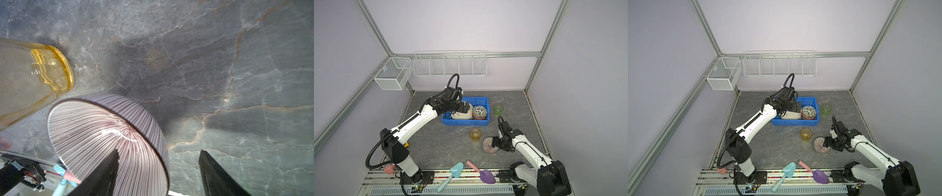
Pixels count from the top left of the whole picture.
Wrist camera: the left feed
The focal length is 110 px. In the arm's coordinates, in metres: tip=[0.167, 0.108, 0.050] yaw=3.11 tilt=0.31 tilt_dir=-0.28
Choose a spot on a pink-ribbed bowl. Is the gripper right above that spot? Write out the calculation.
Pink-ribbed bowl: pixel (101, 132)
Spot straight below the gripper: (167, 126)
Gap right in the picture ~ -0.075 m
Gap up in the picture ~ -0.007 m
Picture right, in the arm's axes = (cos(yaw), sin(yaw)) = (cos(3.11), sin(3.11)) = (-1.000, 0.032)
Picture up, in the arm's axes = (-sin(yaw), cos(yaw)) = (-0.032, -1.000)
Move = gap right * picture right + gap up * picture up = -0.075 * (-1.000, 0.032) + (-0.007) * (-0.032, -1.000) = (0.075, 0.005) m
New position = tip + move = (0.167, 0.108) + (0.075, 0.005) = (0.242, 0.113) m
Distance to move = sqrt(0.075**2 + 0.005**2) = 0.075 m
Lined up (within 0.02 m)? 0.075 >= 0.02, so no
